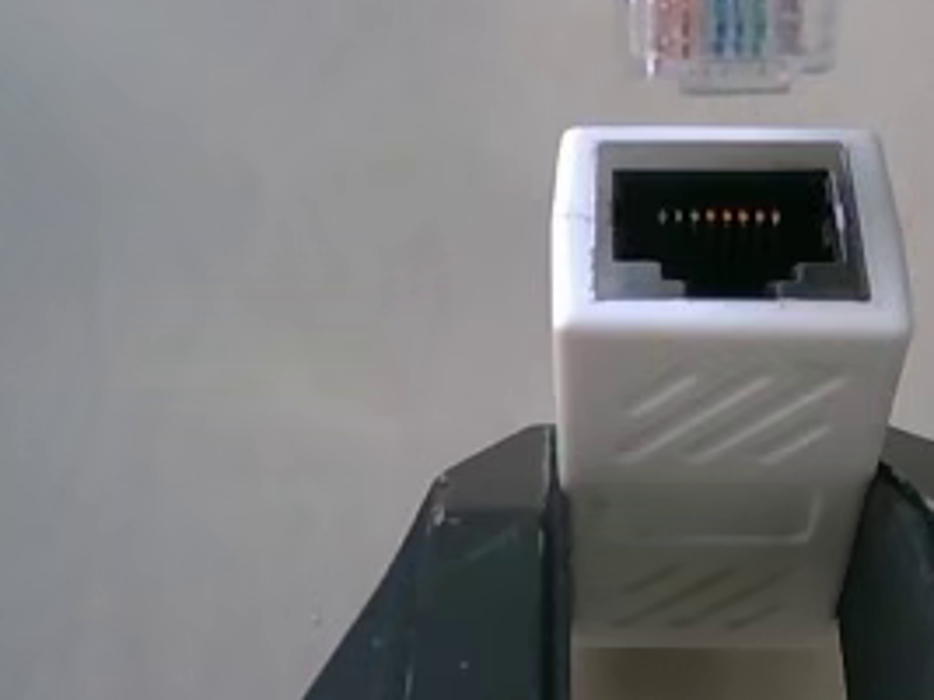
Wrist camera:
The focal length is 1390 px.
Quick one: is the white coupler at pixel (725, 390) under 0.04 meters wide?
Yes.
